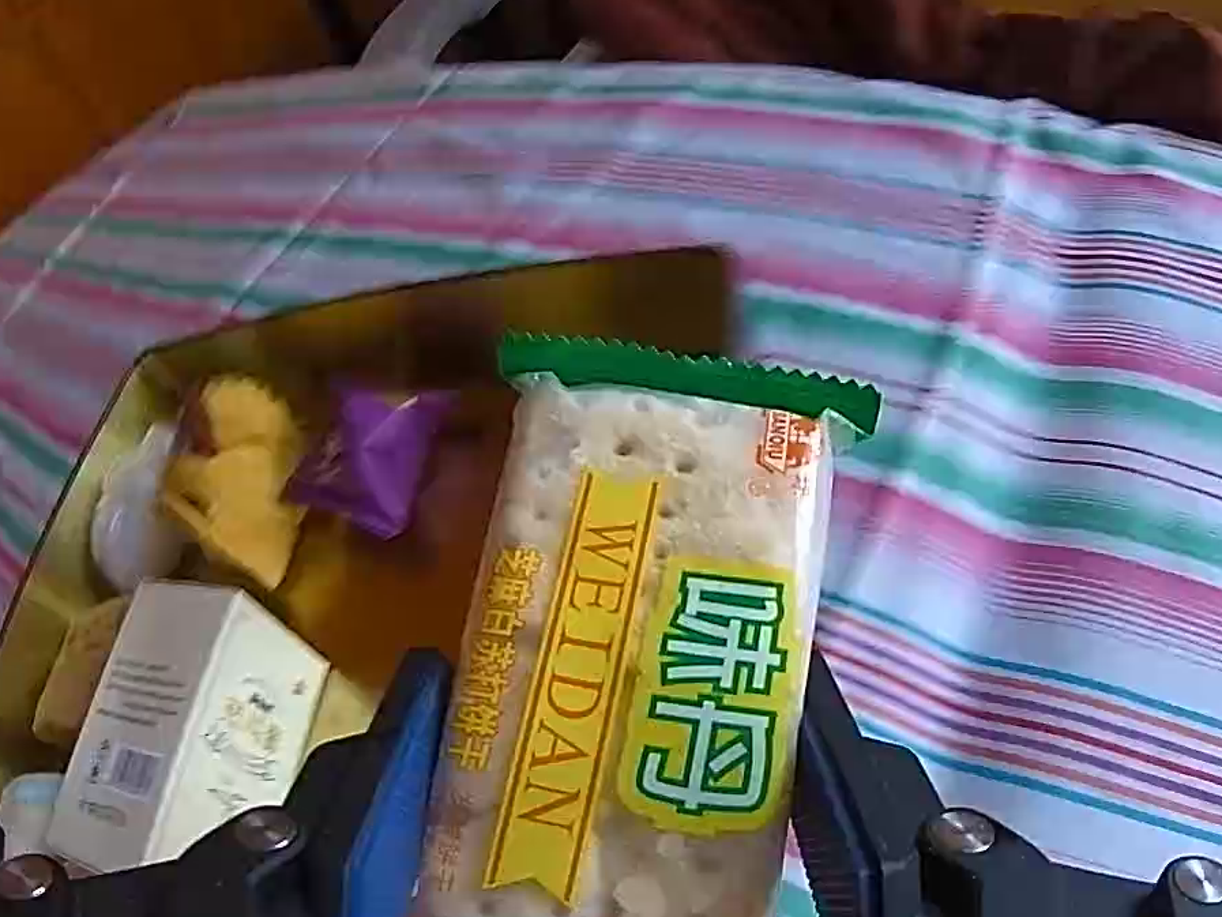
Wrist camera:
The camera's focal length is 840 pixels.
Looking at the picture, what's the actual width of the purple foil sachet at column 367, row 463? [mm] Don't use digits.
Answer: thirty-eight millimetres
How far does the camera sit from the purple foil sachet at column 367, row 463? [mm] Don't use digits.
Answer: two hundred eighty-two millimetres
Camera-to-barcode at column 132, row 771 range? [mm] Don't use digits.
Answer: two hundred two millimetres
